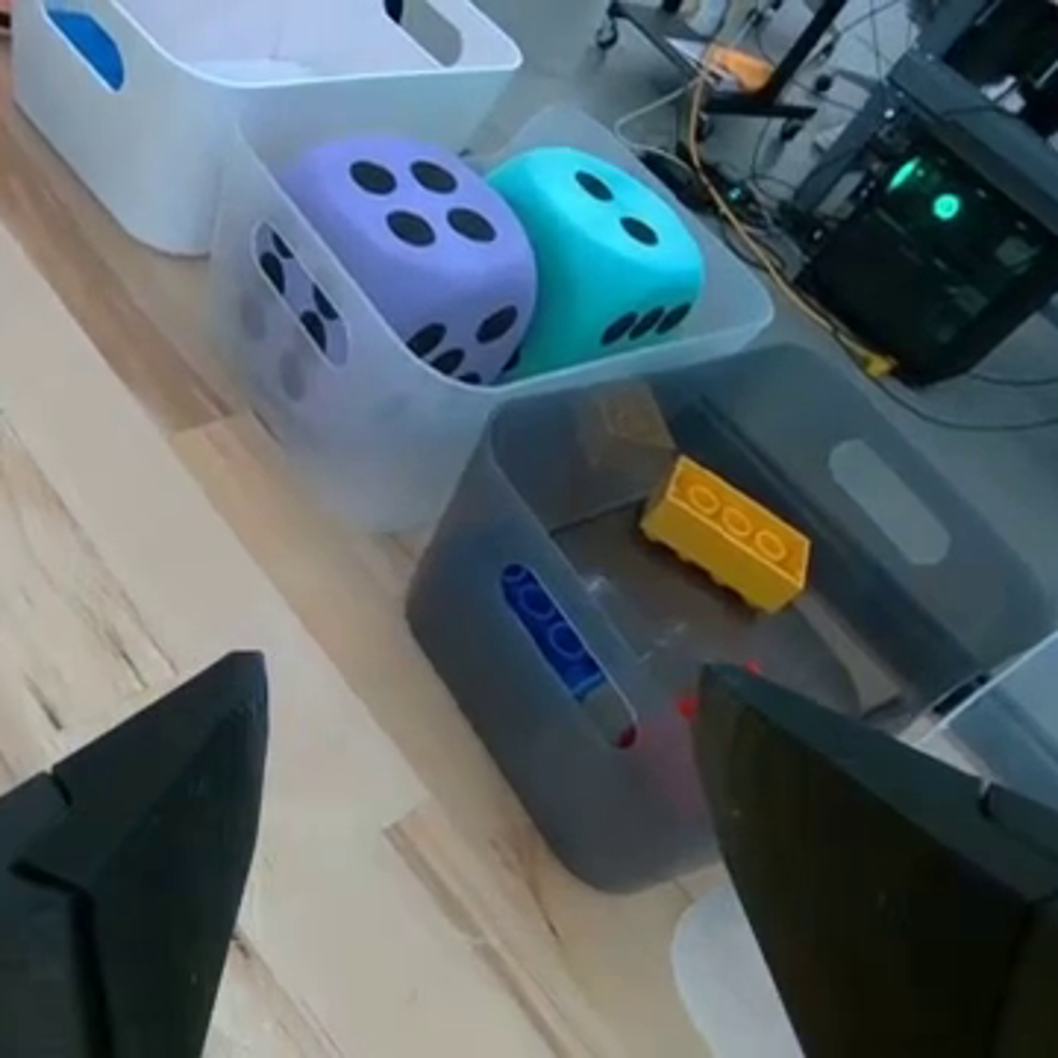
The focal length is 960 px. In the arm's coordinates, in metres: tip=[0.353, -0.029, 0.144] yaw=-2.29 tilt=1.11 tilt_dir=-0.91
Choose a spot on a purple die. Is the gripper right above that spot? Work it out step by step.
Purple die: pixel (415, 224)
Where the gripper would land: (198, 1034)
Error right in the image: about 0.021 m
Error up in the image: about 0.222 m
Image right, in the arm's axes = (cos(yaw), sin(yaw)) = (cos(-2.29), sin(-2.29)) = (-0.659, -0.752)
Image up, in the arm's axes = (-sin(yaw), cos(yaw)) = (0.752, -0.659)
Move = error right * image right + error up * image up = 0.021 * (-0.659, -0.752) + 0.222 * (0.752, -0.659) = (0.153, -0.162) m
Goal = tip + move = (0.353, -0.029) + (0.153, -0.162) = (0.506, -0.191) m
Length of the move = sqrt(0.153^2 + (-0.162)^2) = 0.223 m
Lined up (within 0.02 m)? 0.223 >= 0.02, so no
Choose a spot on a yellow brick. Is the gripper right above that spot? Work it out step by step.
Yellow brick: pixel (703, 515)
Where the gripper would land: (198, 1034)
Error right in the image: about 0.165 m
Error up in the image: about 0.192 m
Image right, in the arm's axes = (cos(yaw), sin(yaw)) = (cos(-2.29), sin(-2.29)) = (-0.659, -0.752)
Image up, in the arm's axes = (-sin(yaw), cos(yaw)) = (0.752, -0.659)
Move = error right * image right + error up * image up = 0.165 * (-0.659, -0.752) + 0.192 * (0.752, -0.659) = (0.036, -0.251) m
Goal = tip + move = (0.353, -0.029) + (0.036, -0.251) = (0.389, -0.280) m
Length of the move = sqrt(0.036^2 + (-0.251)^2) = 0.254 m
Lined up (within 0.02 m)? 0.254 >= 0.02, so no
